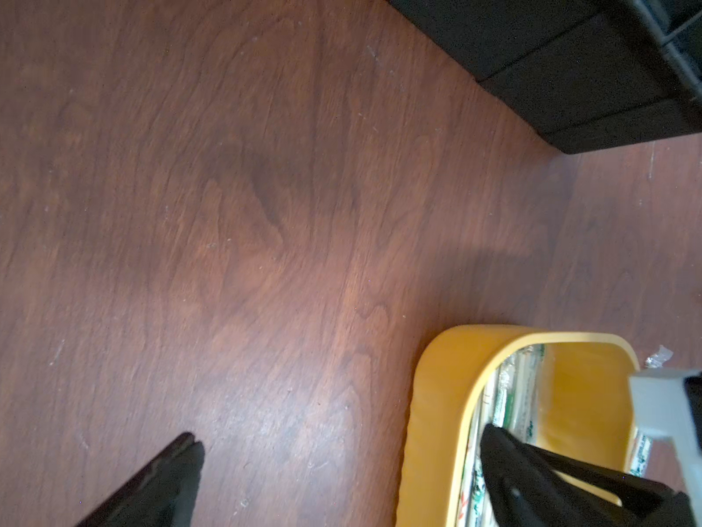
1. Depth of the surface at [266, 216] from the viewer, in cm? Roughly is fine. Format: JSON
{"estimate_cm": 17}
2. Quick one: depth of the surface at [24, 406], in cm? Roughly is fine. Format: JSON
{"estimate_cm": 14}
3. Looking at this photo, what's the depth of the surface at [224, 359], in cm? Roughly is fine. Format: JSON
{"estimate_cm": 17}
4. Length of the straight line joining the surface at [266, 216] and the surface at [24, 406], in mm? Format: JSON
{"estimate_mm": 145}
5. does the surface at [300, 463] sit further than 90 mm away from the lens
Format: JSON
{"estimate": true}
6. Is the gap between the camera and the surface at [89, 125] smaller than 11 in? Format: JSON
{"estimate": true}
